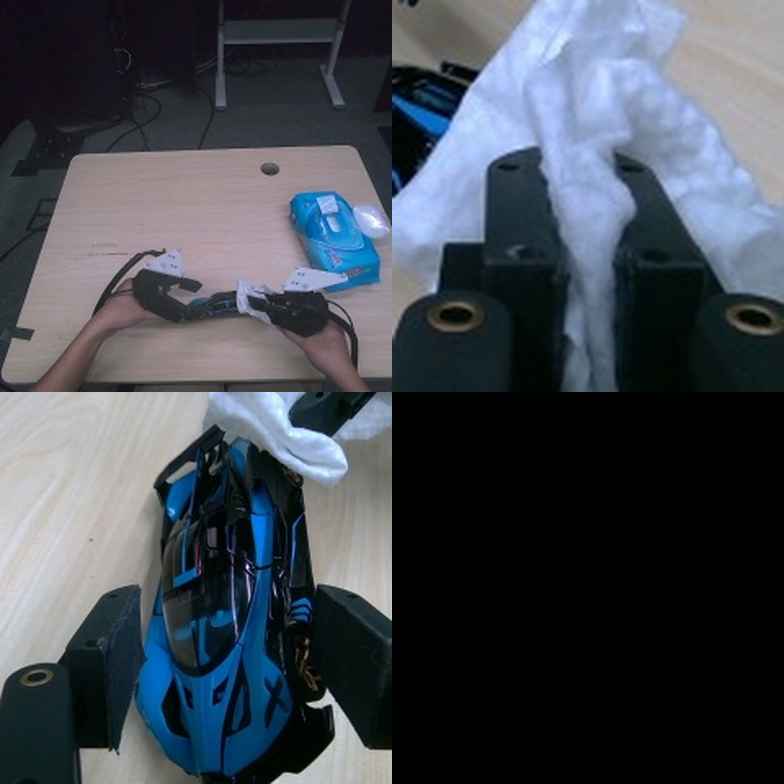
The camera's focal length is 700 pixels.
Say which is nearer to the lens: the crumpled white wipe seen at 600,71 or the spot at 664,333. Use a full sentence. Comparing how far the crumpled white wipe seen at 600,71 and the spot at 664,333 are from the camera, the nearer is the spot at 664,333.
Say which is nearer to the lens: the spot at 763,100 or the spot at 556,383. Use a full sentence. Comparing how far the spot at 763,100 and the spot at 556,383 are from the camera, the nearer is the spot at 556,383.
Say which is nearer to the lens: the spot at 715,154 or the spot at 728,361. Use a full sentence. Comparing how far the spot at 715,154 and the spot at 728,361 are from the camera, the nearer is the spot at 728,361.
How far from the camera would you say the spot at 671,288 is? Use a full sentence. The camera sees the spot at 671,288 at a depth of 7.6 centimetres.
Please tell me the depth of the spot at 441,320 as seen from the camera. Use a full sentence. From where the picture was taken, the spot at 441,320 is about 6.7 centimetres away.
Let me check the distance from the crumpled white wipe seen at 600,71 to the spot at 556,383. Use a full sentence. The Euclidean distance from the crumpled white wipe seen at 600,71 to the spot at 556,383 measures 4.5 centimetres.
